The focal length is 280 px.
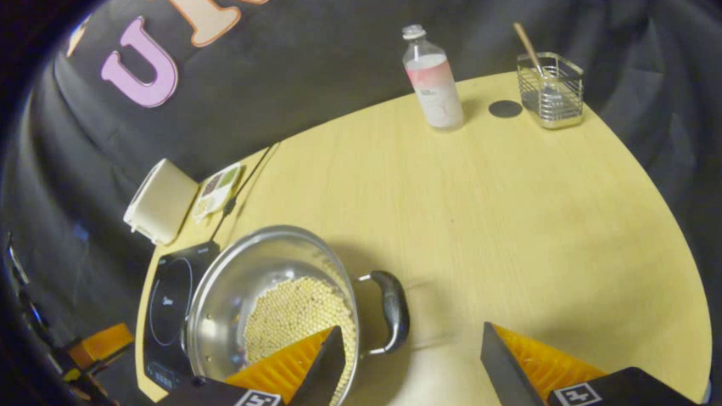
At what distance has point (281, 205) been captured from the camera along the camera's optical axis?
47.8cm

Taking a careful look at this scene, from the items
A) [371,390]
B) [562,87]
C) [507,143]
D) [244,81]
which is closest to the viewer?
[371,390]

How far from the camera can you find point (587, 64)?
0.337 metres

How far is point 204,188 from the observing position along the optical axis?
678mm

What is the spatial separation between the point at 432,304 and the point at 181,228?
0.728m

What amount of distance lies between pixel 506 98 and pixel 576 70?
164 mm

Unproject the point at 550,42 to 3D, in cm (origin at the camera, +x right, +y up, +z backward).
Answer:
(32.7, 35.7, -33.0)

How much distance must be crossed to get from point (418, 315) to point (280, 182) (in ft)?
1.301

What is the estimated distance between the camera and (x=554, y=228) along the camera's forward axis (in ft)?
0.756

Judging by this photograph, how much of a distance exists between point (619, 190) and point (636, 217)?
4.4 centimetres

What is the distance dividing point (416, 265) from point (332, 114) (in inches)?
16.96

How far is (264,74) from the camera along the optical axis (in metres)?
0.472

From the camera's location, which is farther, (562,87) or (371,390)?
(562,87)

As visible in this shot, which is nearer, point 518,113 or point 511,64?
point 518,113

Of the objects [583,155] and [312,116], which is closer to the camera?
[583,155]

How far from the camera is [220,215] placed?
57.7 cm

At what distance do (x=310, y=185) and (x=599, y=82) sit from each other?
25.83 inches

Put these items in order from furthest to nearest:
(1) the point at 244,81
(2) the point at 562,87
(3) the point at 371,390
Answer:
(1) the point at 244,81 > (2) the point at 562,87 > (3) the point at 371,390

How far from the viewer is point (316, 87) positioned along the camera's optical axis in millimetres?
507

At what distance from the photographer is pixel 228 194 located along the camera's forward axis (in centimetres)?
59.2

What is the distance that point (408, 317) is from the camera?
0.603ft

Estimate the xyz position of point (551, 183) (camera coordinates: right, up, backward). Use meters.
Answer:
(0.221, 0.031, -0.263)

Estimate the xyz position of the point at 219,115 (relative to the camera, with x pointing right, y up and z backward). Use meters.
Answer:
(-0.347, 0.239, -0.557)
